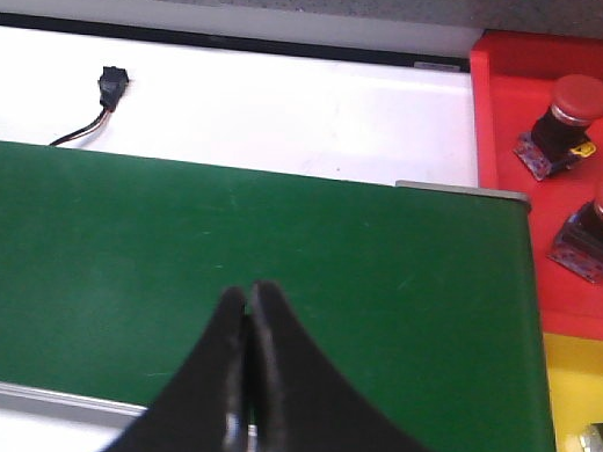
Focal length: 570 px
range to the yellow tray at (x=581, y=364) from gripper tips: 12.4 inches.
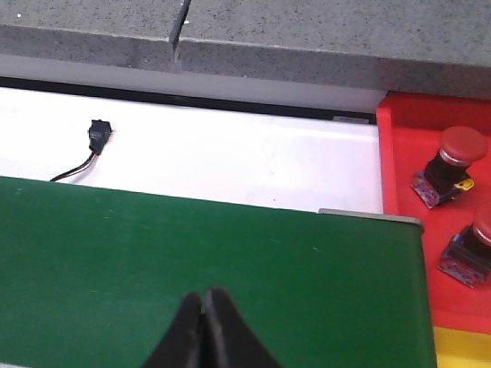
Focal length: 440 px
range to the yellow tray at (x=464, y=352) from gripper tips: 12.3 inches.
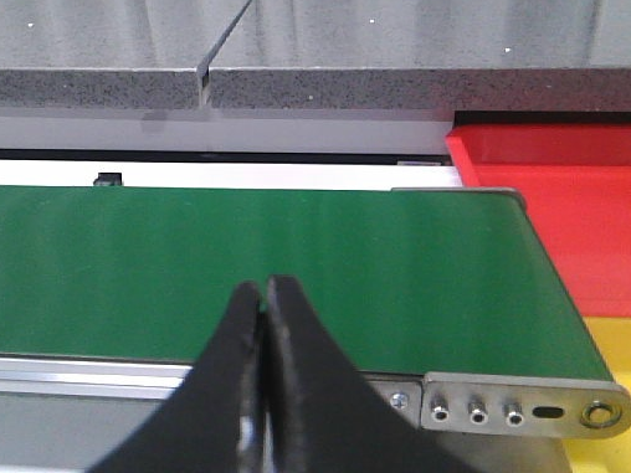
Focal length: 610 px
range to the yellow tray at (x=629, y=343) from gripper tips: 11.7 inches.
